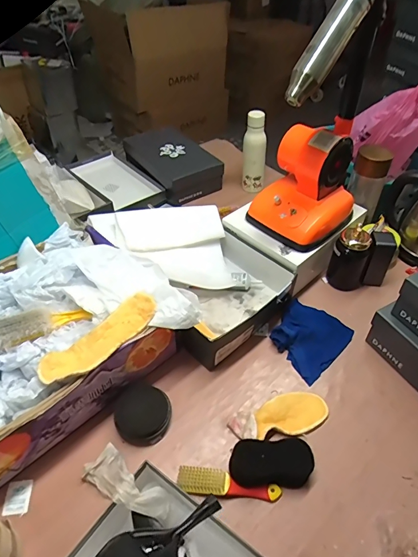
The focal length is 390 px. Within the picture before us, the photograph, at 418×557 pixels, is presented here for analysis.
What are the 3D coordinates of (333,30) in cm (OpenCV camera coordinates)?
(19.7, -39.2, 58.6)

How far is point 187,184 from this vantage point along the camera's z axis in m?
1.103

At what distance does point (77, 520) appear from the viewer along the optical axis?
0.590 meters

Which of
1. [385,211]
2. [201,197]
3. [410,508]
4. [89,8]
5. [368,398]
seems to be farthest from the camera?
[89,8]

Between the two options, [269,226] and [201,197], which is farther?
[201,197]

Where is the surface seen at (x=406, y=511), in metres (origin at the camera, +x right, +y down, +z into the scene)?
(0.301, 0.353, 0.584)

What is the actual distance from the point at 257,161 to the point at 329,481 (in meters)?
0.829

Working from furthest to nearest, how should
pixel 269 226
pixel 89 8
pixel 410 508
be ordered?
pixel 89 8
pixel 269 226
pixel 410 508

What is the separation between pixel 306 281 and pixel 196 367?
1.141 ft

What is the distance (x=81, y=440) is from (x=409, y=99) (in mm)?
988

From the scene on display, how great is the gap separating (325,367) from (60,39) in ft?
8.610

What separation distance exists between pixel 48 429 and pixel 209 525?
279 mm

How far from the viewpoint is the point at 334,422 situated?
677 mm

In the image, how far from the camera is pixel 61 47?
7.896 feet

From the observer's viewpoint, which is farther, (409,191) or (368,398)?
(409,191)

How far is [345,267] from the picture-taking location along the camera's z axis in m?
0.867

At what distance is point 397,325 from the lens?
2.316 feet

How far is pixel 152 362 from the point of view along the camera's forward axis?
731mm

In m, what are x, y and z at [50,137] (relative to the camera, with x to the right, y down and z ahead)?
(-1.024, -0.916, 2.540)

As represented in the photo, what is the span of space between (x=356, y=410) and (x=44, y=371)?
0.523 meters

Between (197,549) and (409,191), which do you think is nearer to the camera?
(197,549)

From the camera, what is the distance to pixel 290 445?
623 mm

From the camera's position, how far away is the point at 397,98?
2.980ft
